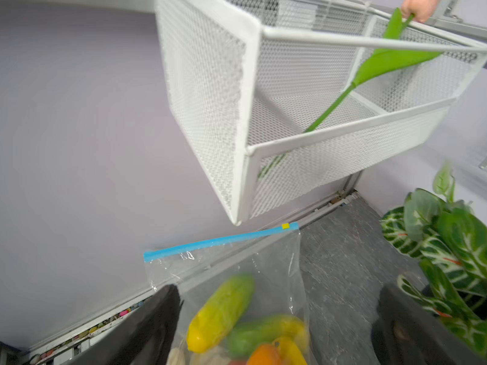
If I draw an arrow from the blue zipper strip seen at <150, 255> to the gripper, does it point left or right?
right
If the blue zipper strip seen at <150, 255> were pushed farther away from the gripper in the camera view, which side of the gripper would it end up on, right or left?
left
